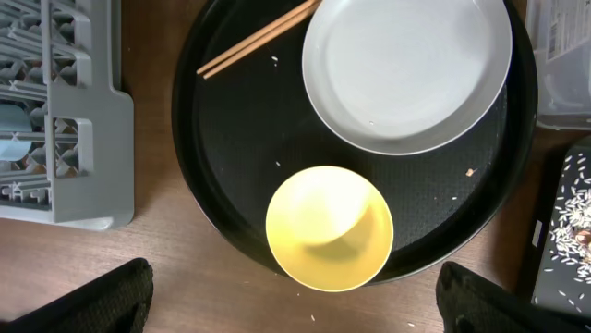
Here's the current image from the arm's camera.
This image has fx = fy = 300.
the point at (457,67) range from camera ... 28.5 centimeters.
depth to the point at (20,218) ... 40.5 centimeters.
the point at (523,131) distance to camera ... 26.6 centimeters.
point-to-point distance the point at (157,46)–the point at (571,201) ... 47.2 centimeters.
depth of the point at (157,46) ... 37.3 centimeters.
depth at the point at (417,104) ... 29.7 centimeters.
